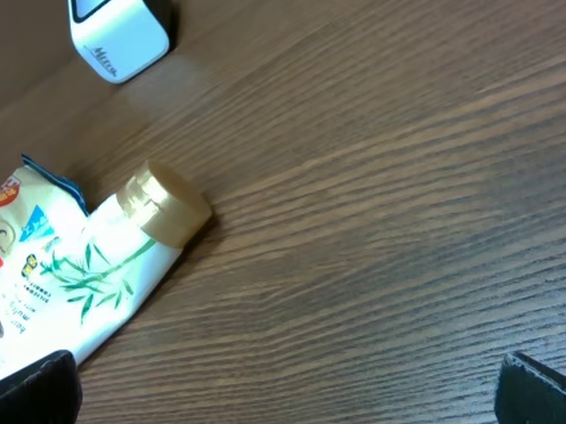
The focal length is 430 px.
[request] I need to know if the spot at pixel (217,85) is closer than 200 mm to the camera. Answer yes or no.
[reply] no
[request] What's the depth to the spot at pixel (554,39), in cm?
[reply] 19.8 cm
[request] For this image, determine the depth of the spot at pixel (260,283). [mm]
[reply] 218 mm
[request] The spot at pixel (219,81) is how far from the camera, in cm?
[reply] 34.7 cm
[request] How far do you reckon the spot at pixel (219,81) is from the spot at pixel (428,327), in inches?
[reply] 10.2 in
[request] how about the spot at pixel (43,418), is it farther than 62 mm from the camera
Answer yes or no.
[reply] yes
